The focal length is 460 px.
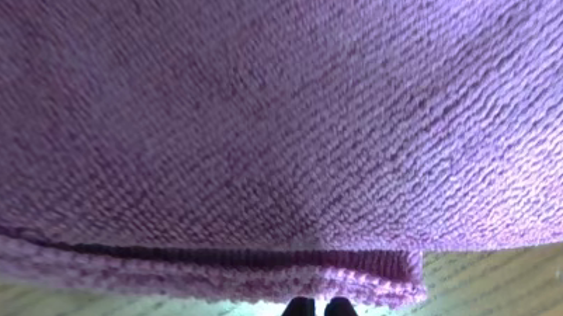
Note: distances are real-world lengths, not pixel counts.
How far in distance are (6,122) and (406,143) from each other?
7.8 centimetres

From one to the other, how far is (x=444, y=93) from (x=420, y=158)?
0.015 meters

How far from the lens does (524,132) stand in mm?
95

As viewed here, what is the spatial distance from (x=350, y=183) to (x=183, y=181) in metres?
0.034

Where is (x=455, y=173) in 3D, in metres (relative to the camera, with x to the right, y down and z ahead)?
(0.038, 0.003, 0.095)

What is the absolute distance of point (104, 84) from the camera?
0.296ft

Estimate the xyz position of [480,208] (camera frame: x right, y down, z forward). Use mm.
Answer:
(44, 11, 98)

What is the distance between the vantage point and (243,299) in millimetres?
107

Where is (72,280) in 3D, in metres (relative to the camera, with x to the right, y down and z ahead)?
(-0.043, 0.025, 0.096)

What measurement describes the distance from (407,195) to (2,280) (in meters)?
0.089

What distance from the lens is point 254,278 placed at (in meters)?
0.104

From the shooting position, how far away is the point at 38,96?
0.089 m

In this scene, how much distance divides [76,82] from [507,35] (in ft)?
0.294

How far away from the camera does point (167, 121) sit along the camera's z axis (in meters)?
0.092

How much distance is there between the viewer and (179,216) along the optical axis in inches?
3.63

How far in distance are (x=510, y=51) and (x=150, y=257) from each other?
89 mm

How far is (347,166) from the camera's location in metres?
0.095

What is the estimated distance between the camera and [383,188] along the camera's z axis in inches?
3.77

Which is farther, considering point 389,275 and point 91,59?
point 389,275
